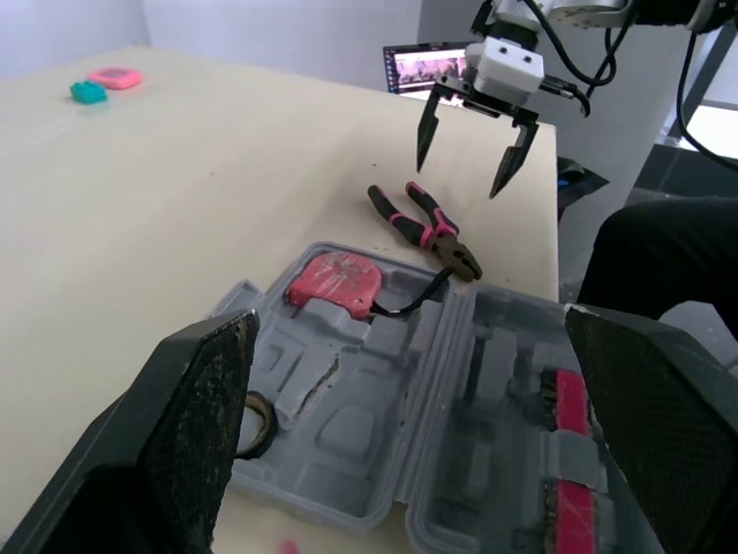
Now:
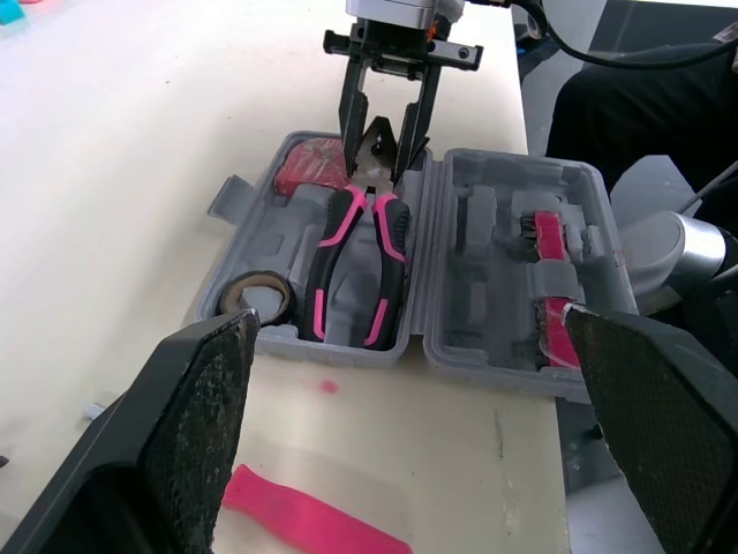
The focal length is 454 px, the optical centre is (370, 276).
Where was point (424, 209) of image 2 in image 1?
[436, 347]
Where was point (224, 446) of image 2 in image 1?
on the gripper
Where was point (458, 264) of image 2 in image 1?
[464, 417]
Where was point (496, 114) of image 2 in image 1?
[529, 250]
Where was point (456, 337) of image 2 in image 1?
[447, 509]
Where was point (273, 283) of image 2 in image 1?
[257, 405]
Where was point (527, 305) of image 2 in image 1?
[537, 483]
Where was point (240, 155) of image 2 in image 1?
[261, 256]
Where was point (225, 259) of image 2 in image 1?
hidden
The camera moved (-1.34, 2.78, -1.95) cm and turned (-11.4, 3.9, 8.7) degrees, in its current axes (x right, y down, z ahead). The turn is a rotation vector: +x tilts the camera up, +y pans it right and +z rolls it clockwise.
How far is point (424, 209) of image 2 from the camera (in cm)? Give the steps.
Same point in image 1: (436, 347)
Lens distortion: small
Corrected for the turn = (436, 347) rotated by (11.4, -3.9, -8.7) degrees = (407, 248)
Disparity in y = 248 - 209 = 39 px
Pixels from centre = 248 - 276 = -28 px
Depth = (focal length * move down - pixels from centre * move ahead) / disparity = (454 * 2.78 - (-28) * (-1.95)) / 39 = (1262.12 - 54.6) / 39 = 1207.52 / 39 = 31.0 cm
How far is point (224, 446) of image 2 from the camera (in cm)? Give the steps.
Same point in image 1: it moves with the camera, so can't triangulate
Depth ~ 8.0 cm
